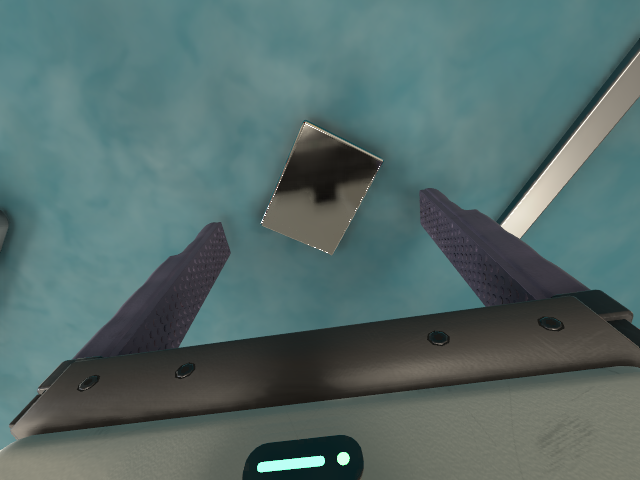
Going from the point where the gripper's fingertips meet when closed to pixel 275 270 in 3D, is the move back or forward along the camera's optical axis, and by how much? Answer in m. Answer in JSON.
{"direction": "forward", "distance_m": 0.048}

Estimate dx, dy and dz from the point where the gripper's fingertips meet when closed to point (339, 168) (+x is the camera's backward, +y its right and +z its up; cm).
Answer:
(-0.4, 1.2, 3.7)

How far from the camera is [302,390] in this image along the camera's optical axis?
0.06 metres

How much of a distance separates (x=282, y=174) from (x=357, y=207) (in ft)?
0.19

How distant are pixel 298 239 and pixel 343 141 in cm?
7.7

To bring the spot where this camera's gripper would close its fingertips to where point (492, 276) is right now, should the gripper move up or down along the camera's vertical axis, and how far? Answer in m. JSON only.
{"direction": "down", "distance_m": 0.025}

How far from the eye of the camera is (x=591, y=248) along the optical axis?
0.25 meters

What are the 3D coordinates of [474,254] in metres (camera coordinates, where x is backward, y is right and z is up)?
(-0.129, 0.063, -0.006)

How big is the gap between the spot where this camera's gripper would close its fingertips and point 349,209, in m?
0.03

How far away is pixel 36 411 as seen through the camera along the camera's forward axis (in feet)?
0.23

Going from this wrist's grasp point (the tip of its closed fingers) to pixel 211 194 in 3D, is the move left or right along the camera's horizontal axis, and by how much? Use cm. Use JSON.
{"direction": "left", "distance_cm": 8.0}

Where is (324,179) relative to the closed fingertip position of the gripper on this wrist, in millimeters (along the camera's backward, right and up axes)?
(-7, 2, 30)

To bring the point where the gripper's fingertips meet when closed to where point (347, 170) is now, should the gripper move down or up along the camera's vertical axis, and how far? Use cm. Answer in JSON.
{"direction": "up", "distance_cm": 3.6}

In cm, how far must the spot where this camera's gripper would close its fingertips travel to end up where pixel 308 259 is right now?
5.3

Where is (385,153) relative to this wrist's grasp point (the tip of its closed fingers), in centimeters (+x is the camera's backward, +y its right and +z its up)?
(-1.0, 4.5, 4.9)

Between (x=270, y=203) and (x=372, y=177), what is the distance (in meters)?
0.07

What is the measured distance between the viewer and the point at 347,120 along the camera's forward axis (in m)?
0.21

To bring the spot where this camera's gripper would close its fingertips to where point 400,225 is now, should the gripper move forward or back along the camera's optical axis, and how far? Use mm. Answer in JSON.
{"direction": "forward", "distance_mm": 32}

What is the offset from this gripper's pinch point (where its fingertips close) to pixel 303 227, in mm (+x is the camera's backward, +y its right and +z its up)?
(-22, -13, -2)

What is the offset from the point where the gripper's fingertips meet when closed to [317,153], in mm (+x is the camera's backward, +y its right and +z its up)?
(0, -2, 46)
